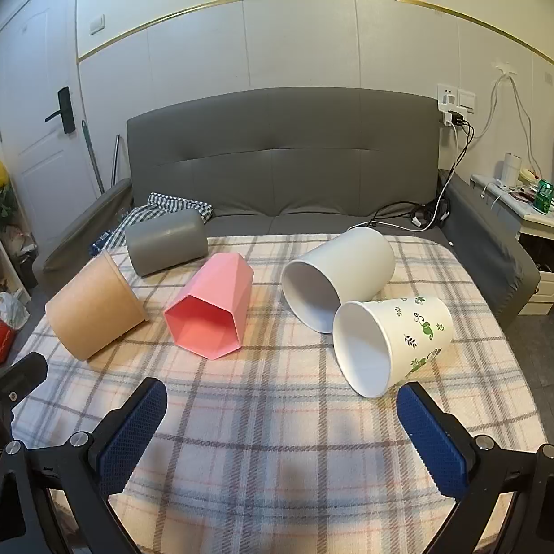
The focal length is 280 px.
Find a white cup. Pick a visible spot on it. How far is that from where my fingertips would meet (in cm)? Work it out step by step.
Where the fingertips would meet: at (285, 377), depth ≈ 12.9 cm
White cup: at (351, 266), depth ≈ 22.2 cm
Ahead = object depth - fingertip depth = 22.2 - 12.9 = 9.3 cm
Right of the fingertips ≈ 5.5 cm
Down from the fingertips ≈ -6.5 cm
Distance = √(ahead² + right² + down²) = √(9.3² + 5.5² + (-6.5)²) = 12.6 cm
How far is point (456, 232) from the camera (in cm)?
70.8
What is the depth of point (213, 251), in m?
0.375
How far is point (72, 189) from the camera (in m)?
1.067
